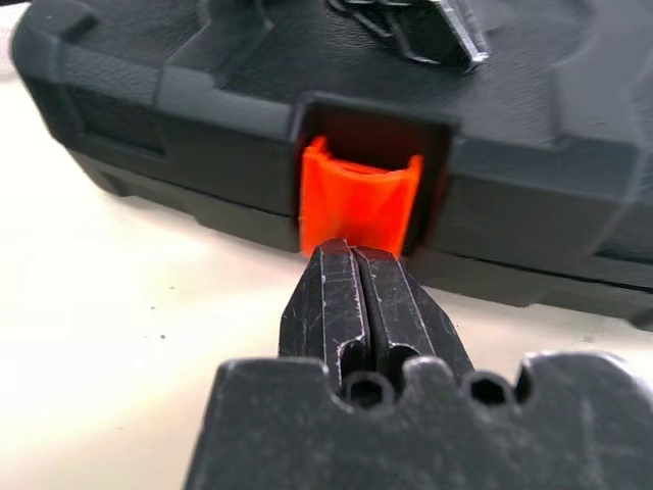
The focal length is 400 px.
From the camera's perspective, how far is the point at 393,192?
0.093m

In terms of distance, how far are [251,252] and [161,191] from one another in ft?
0.122

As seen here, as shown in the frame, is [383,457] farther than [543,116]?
No

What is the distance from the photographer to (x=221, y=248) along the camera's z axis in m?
0.149

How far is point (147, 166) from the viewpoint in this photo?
4.69 inches

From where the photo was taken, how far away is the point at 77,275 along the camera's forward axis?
5.69 inches

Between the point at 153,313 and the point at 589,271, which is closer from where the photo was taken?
the point at 589,271

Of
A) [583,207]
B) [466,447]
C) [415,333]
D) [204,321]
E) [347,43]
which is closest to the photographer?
[466,447]

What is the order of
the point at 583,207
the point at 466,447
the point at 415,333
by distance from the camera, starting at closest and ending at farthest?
the point at 466,447 < the point at 415,333 < the point at 583,207

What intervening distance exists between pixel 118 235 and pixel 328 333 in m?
0.122

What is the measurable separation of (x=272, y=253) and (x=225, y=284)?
0.020m

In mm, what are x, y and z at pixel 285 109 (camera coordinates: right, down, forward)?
(-8, -31, 93)

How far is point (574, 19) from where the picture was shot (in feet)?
0.370

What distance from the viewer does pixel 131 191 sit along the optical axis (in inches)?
6.03

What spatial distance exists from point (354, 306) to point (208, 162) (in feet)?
0.205

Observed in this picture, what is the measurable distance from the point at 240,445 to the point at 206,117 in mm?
77

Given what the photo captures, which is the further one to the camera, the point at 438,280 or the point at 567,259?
the point at 438,280

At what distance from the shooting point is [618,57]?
0.102 meters

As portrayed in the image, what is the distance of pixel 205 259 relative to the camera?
0.147m

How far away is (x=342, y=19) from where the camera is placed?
4.48 inches

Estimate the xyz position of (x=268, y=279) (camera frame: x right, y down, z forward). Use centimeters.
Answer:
(-1.8, 1.2, 14.1)

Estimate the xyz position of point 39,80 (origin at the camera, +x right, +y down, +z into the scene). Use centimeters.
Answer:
(-7.7, -4.5, 10.9)
